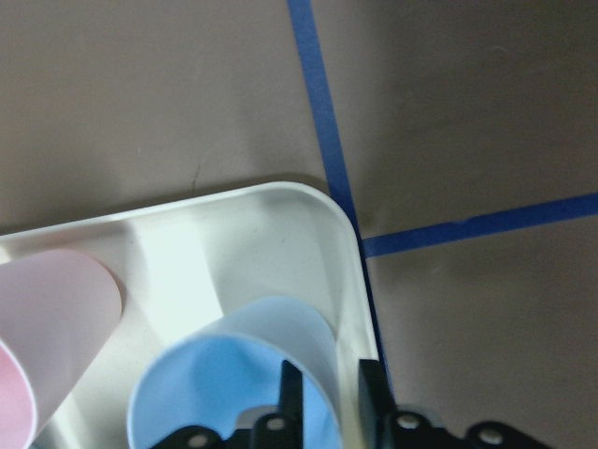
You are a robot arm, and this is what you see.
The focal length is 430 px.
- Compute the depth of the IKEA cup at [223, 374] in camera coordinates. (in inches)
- Roughly 7.9 inches from the viewpoint.
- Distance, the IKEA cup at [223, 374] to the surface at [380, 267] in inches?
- They're about 3.6 inches apart.
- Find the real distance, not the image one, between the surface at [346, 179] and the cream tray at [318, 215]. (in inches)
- I get 0.9 inches.
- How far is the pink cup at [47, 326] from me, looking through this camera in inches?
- The camera is 6.8 inches from the pink cup at [47, 326].
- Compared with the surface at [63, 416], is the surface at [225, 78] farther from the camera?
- no
